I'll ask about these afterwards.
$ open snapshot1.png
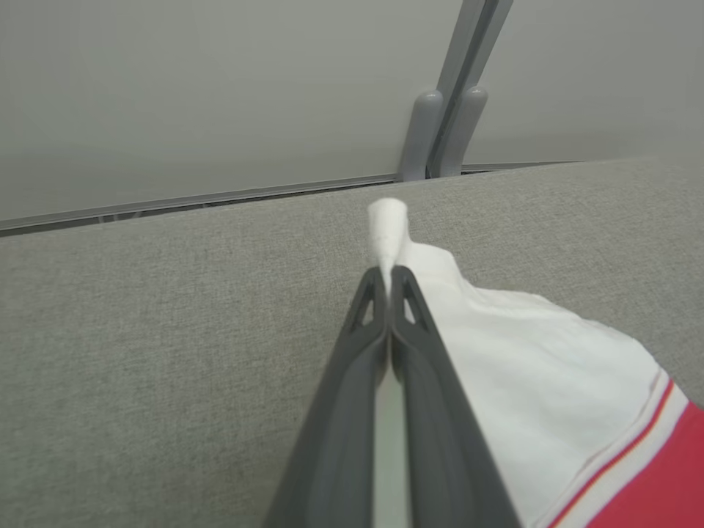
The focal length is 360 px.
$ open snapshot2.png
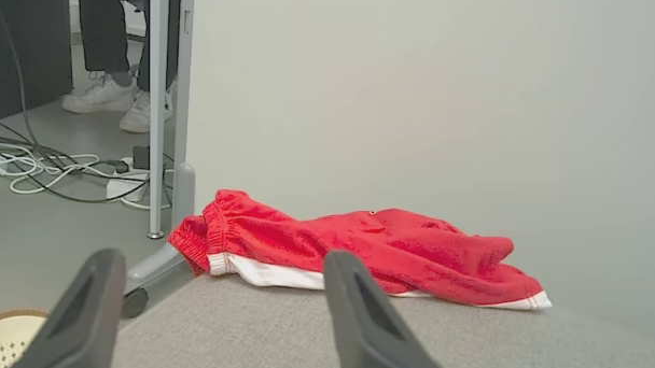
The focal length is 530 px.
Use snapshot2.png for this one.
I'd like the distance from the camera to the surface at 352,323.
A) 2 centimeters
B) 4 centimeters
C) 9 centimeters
C
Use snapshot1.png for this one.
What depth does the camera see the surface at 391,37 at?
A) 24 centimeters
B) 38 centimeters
B
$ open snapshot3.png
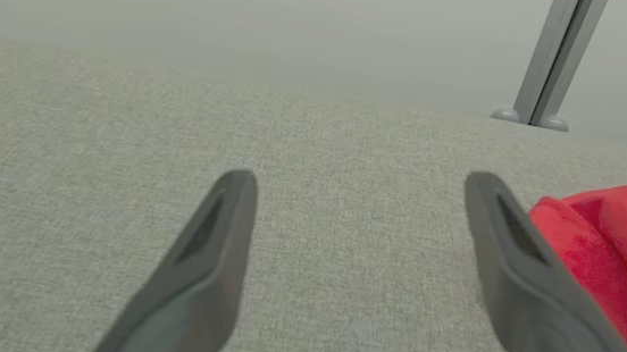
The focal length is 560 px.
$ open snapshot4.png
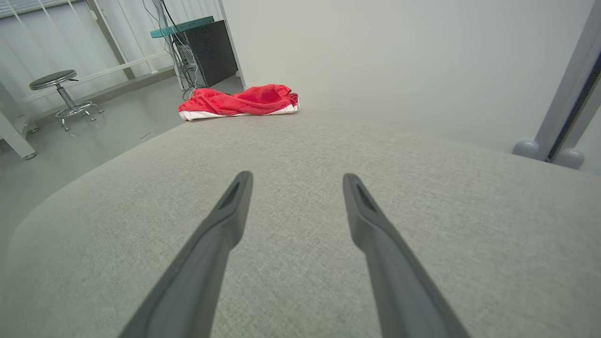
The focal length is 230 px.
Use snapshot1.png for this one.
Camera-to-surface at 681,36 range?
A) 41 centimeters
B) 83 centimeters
A
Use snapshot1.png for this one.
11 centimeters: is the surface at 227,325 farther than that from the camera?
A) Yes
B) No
A
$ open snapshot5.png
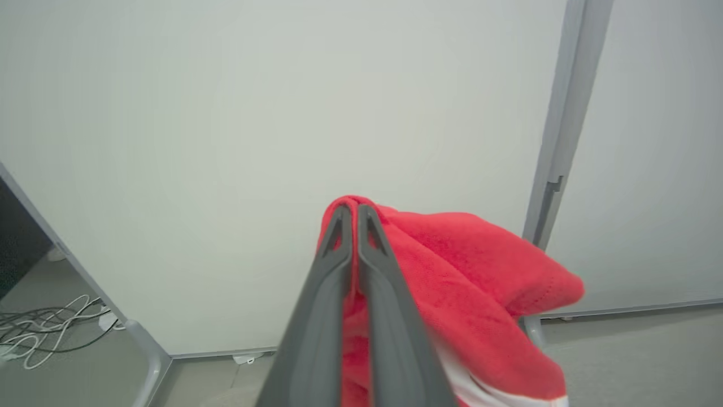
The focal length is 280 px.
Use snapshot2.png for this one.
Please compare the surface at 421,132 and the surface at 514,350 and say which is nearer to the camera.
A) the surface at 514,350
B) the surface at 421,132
A
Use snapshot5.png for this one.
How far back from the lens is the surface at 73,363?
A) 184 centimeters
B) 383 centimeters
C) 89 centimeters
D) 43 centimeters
C
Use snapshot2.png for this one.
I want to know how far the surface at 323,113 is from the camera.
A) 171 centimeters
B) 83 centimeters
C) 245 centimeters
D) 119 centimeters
B
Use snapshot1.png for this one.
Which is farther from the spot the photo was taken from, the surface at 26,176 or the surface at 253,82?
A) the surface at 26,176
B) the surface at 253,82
A
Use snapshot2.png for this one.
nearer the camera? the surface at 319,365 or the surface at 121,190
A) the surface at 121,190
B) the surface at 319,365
B
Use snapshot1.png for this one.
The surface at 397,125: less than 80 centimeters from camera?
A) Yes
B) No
A
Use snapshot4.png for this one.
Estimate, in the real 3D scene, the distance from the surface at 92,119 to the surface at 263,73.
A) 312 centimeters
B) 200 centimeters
B
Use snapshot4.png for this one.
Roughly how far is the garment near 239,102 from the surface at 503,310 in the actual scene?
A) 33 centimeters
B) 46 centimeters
B
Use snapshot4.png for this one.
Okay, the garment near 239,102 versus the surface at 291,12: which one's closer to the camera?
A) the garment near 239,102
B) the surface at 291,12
A
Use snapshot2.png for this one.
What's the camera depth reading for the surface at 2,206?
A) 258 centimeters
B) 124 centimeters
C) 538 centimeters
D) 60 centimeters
B
